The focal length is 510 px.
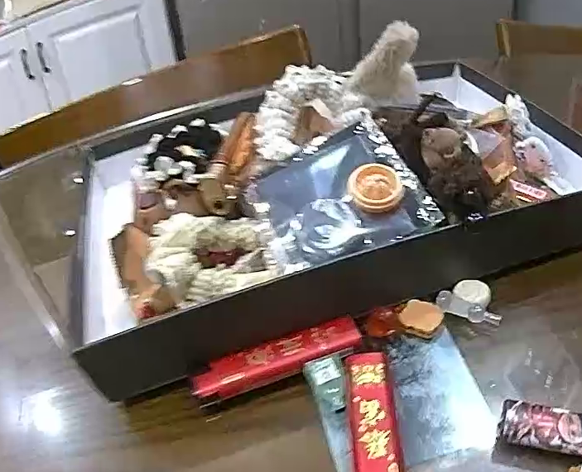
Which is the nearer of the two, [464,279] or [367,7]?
[464,279]

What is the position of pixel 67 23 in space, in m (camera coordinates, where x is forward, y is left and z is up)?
(1.414, 0.719, 0.700)

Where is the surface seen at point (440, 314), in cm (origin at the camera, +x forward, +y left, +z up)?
(22.9, -7.0, -3.6)

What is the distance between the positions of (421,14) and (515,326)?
1.231m

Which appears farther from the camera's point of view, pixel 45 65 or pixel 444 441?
pixel 45 65

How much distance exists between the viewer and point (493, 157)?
0.296 meters

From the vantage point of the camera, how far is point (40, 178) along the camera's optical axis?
44.4 cm

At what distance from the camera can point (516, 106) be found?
29.5 cm

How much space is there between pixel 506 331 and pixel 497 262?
3.8 cm

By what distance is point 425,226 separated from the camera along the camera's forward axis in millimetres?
222

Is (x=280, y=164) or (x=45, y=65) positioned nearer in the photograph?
(x=280, y=164)

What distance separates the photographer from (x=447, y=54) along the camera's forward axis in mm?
1332

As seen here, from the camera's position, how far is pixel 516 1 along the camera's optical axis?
131.3 centimetres

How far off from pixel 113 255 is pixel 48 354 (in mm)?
81

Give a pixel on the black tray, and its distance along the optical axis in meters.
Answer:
(348, 316), 0.233 meters

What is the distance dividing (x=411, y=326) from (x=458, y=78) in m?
0.273

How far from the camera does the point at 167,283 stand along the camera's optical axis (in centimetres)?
21.7

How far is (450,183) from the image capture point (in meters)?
0.224
